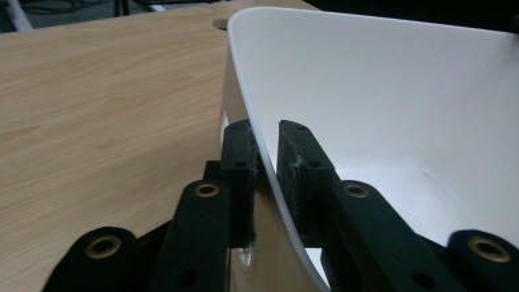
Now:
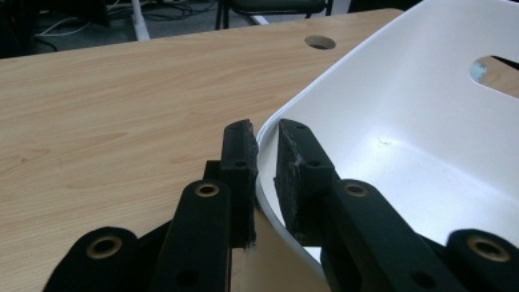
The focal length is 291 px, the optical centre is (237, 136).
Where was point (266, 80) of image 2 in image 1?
[182, 62]
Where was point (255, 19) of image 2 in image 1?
[154, 9]
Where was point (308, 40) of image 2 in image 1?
[216, 23]
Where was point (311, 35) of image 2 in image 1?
[218, 18]
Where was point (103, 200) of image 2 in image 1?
[27, 197]
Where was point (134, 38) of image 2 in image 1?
[14, 34]
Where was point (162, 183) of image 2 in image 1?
[92, 169]
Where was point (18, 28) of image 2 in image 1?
out of view
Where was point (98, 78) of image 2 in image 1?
out of view
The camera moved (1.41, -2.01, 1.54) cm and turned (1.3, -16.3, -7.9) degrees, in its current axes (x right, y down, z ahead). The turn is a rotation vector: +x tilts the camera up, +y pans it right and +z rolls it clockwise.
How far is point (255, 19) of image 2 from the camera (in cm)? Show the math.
Same point in image 1: (154, 9)
Lens distortion: small
With the camera's turn undone = (154, 9) rotated by (-1.3, 16.3, 7.9) degrees = (256, 16)
Shift in y = 16 - 19 = -3 px, too small to triangulate
Depth ~ 182.1 cm
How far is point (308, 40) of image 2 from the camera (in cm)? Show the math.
Same point in image 1: (216, 23)
Lens distortion: small
With the camera's turn undone = (216, 23) rotated by (-1.3, 16.3, 7.9) degrees = (315, 31)
Shift in y = 31 - 40 = -9 px, too small to triangulate
Depth ~ 47.2 cm
